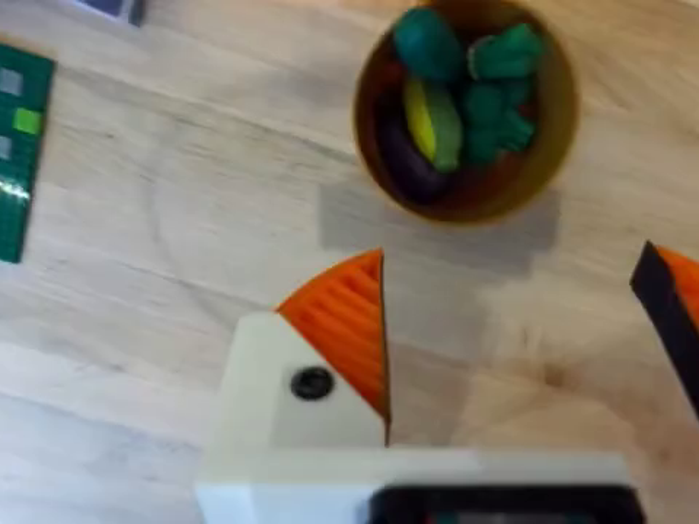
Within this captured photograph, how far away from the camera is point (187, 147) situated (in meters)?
0.429

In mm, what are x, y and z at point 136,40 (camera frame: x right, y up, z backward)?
(-163, 171, -420)

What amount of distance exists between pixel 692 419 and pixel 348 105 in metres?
0.393

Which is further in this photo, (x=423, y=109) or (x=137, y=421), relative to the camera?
(x=137, y=421)

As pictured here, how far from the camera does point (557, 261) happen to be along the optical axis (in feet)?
1.418

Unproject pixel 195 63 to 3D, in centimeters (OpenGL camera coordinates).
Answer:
(-11.8, 15.4, -42.0)

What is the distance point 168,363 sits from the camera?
17.60 inches

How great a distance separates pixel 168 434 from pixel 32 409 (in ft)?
0.368

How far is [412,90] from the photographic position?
370 millimetres

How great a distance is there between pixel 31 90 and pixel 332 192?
0.242 m

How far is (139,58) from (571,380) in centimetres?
43.5

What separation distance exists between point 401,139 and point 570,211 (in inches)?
6.25

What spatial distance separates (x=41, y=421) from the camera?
45.3cm

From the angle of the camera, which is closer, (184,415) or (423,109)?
(423,109)

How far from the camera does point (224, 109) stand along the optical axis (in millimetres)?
424

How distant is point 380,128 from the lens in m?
0.389

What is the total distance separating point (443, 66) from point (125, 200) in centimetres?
26.7

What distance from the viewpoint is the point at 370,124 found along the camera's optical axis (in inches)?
15.04

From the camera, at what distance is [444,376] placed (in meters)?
0.442

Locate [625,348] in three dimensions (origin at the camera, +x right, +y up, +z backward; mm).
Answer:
(234, -73, -436)
